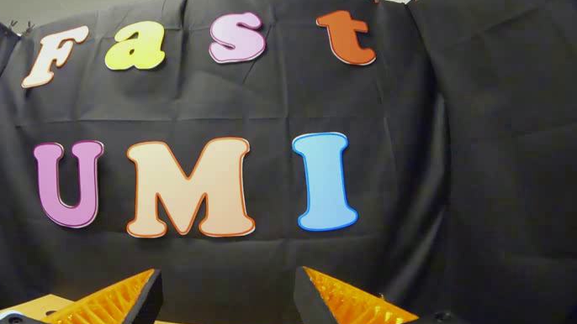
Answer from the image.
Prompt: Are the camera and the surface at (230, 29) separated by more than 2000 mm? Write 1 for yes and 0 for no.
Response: 0

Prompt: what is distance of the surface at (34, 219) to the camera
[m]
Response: Depth: 0.601 m.

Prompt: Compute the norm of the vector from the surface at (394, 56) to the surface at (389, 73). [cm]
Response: Estimated: 10.3 cm.

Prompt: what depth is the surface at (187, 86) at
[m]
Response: Its depth is about 0.825 m.

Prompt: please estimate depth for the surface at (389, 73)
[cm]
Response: Close to 91.5 cm.

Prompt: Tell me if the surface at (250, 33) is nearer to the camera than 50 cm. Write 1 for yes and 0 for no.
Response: 0

